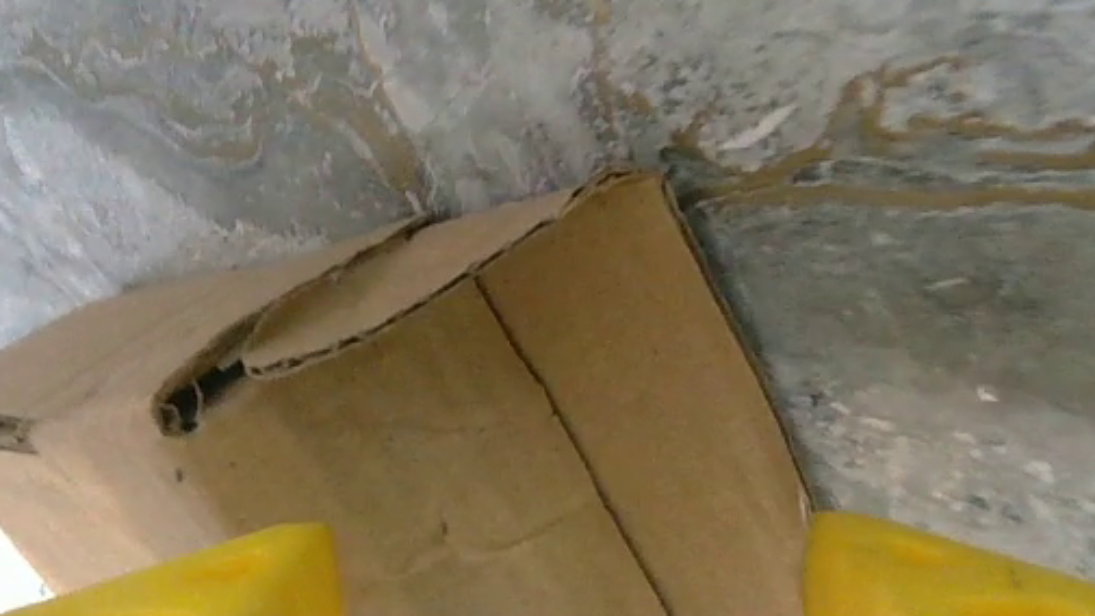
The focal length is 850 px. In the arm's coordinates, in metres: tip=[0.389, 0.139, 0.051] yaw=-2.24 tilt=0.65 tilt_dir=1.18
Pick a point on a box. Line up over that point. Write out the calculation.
Box: at (512, 398)
Going straight down, the gripper lands at: (709, 387)
Error right in the picture ~ -0.025 m
Error up in the picture ~ -0.006 m
Picture right, in the arm's axes = (cos(yaw), sin(yaw)) = (cos(-2.24), sin(-2.24)) = (-0.620, -0.784)
Picture up, in the arm's axes = (-sin(yaw), cos(yaw)) = (0.784, -0.620)
Move = error right * picture right + error up * picture up = -0.025 * (-0.620, -0.784) + (-0.006) * (0.784, -0.620) = (0.011, 0.023) m
Target = tip + move = (0.389, 0.139) + (0.011, 0.023) = (0.400, 0.162) m
Distance to move = sqrt(0.011**2 + 0.023**2) = 0.025 m
Lined up before moving (within 0.02 m)? 0.025 >= 0.02, so no
